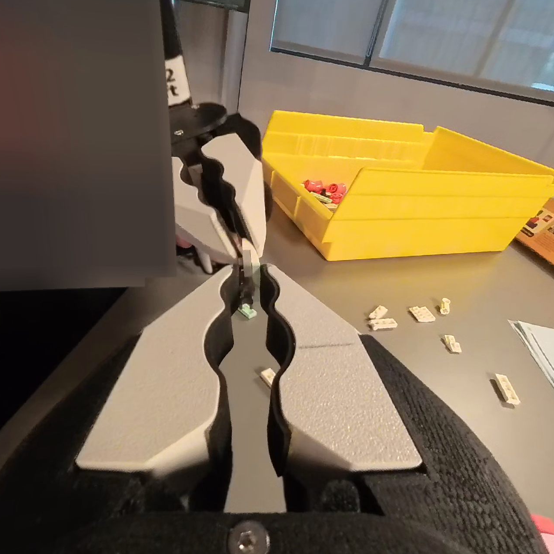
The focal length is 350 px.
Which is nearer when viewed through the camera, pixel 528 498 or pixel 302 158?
pixel 528 498

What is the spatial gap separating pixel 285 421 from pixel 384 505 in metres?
0.02

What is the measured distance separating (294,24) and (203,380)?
3.13 meters

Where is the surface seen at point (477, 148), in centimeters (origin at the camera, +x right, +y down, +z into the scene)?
(27.0, -17.2, 51.5)

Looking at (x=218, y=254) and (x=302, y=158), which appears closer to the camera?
(x=218, y=254)

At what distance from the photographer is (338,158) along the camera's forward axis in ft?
1.71

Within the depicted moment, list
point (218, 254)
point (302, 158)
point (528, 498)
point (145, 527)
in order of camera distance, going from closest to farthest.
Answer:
point (145, 527)
point (218, 254)
point (528, 498)
point (302, 158)

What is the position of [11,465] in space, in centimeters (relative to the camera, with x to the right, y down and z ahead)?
(-4.9, 3.5, 5.8)

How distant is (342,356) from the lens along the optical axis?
89mm

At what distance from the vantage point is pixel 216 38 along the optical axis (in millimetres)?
2486

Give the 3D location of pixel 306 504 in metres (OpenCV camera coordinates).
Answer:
(0.014, 0.113, 0.168)

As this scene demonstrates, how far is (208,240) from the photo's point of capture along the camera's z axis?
0.16 m

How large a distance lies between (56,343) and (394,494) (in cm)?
34.0

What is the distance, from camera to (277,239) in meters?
0.40

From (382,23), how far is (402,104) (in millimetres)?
528

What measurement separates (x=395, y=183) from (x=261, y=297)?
0.811 feet

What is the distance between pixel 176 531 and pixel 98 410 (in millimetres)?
34

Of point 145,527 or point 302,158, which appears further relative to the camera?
point 302,158

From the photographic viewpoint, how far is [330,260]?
371 mm

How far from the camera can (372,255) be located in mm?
389

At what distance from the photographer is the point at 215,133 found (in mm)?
224

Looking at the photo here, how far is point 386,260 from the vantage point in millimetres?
402

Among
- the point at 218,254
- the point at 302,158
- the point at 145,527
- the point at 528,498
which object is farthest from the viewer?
the point at 302,158
